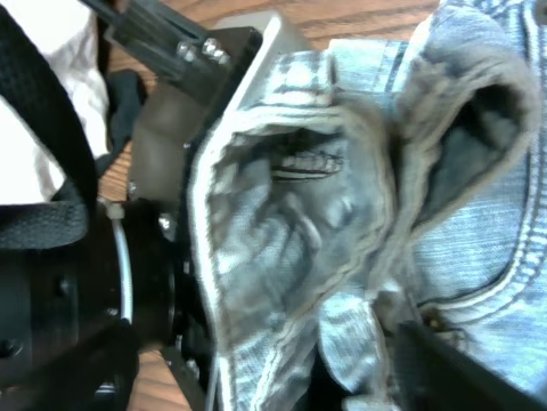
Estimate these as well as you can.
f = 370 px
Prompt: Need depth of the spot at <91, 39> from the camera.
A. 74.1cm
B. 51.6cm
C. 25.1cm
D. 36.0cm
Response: C

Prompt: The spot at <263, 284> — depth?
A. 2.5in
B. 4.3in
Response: B

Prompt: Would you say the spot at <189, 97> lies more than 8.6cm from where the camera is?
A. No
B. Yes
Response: B

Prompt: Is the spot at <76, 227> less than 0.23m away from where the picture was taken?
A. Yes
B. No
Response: A

